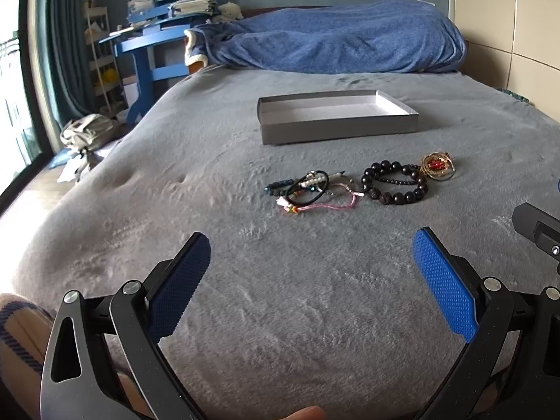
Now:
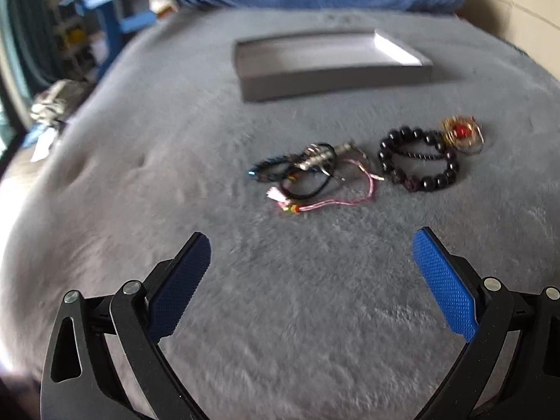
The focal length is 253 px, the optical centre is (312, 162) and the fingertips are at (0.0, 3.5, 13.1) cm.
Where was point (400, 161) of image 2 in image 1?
[378, 184]
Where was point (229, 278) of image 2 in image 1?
[241, 250]
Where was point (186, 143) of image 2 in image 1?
[217, 169]
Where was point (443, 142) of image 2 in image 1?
[417, 172]
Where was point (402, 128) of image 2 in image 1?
[383, 161]
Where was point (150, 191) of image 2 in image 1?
[187, 197]
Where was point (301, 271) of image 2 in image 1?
[294, 248]
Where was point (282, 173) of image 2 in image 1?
[288, 189]
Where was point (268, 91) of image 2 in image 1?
[283, 136]
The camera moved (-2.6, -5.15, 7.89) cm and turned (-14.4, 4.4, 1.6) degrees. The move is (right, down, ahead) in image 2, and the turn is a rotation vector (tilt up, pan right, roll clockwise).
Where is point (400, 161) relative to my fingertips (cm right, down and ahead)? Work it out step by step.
Same point in image 1: (378, 184)
Lens distortion: small
Corrected for the turn = (378, 184) rotated by (14.4, -4.4, -1.6) degrees = (358, 119)
Shift in x = 358 − 400 = -42 px
Pixels from centre = 358 − 312 = 46 px
Depth = (focal length × move right − pixels from centre × move ahead) / shift = (253 × (-2.6) − 46 × 7.89) / (-42) = (-657.8 − 362.94) / (-42) = -1020.74 / (-42) = 24.3 cm
Right of the camera ≈ 8.8 cm
Down from the camera ≈ -0.2 cm
Offset = (right, down, depth) − fingertips = (8.8, -0.2, 24.3) − (0.0, 3.5, 13.1) = (8.8, -3.7, 11.2) cm
Between the fingers? no
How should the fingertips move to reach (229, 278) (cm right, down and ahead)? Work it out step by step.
Same point in image 1: (241, 250)
Lens distortion: large, but it has little effect on this depth
Corrected for the turn = (241, 250) rotated by (14.4, -4.4, -1.6) degrees = (226, 186)
Shift in y = 186 − 278 = -92 px
Pixels from centre = 186 − 162 = 24 px
Depth = (focal length × move down − pixels from centre × move ahead) / shift = (253 × (-5.15) − 24 × 7.89) / (-92) = (-1302.95 − 189.36) / (-92) = -1492.31 / (-92) = 16.2 cm
Right of the camera ≈ -6.1 cm
Down from the camera ≈ 8.4 cm
Offset = (right, down, depth) − fingertips = (-6.1, 8.4, 16.2) − (0.0, 3.5, 13.1) = (-6.1, 4.9, 3.1) cm
Between the fingers? no
